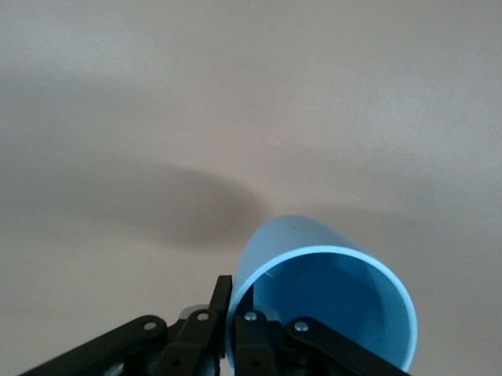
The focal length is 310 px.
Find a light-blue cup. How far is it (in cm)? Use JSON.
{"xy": [306, 270], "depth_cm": 23.2}
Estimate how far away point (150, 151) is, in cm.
26.3
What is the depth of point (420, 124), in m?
0.264
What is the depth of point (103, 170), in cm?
26.5
